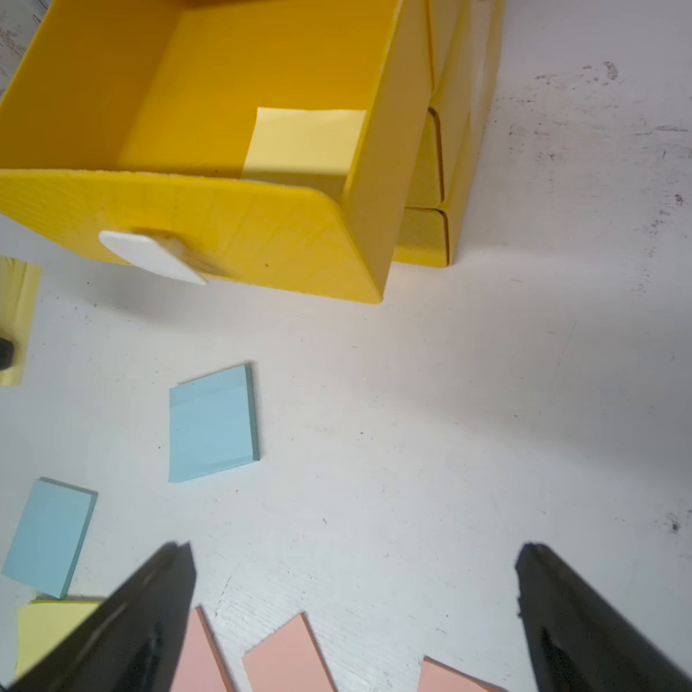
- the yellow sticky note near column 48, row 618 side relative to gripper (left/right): Left
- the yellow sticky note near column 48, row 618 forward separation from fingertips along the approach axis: 125 mm
